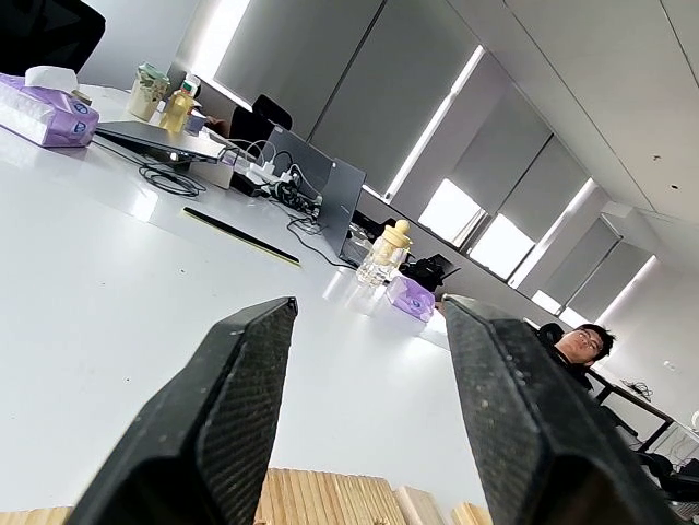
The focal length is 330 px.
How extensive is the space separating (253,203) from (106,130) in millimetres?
336

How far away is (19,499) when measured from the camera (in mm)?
138

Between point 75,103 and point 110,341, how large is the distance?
487 millimetres

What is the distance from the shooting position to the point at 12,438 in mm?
156

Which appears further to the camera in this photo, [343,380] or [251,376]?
[343,380]

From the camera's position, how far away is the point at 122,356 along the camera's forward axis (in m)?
0.24

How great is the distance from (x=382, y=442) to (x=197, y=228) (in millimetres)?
421

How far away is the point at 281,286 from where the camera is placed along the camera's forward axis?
20.26 inches

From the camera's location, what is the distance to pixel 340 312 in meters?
0.57

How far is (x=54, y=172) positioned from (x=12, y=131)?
113mm

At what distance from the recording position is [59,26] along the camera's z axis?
1115 mm

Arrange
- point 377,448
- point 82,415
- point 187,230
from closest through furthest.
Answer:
point 82,415
point 377,448
point 187,230

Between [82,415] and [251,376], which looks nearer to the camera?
[251,376]

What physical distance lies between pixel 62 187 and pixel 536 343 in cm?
52.2

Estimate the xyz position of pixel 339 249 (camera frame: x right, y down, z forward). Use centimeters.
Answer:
(-6.1, -9.3, 89.8)

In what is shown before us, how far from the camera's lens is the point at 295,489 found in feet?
0.64

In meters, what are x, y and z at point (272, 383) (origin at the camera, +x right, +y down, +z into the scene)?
(-0.022, 0.024, 0.081)

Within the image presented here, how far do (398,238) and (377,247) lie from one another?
0.06 m

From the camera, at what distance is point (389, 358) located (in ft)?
1.69

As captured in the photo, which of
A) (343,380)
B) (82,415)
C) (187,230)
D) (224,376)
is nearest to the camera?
(224,376)

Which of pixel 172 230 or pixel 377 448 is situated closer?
pixel 377 448

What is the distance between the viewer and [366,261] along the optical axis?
2.736 ft

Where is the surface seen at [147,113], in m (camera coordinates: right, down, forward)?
(-0.629, -0.503, 0.976)
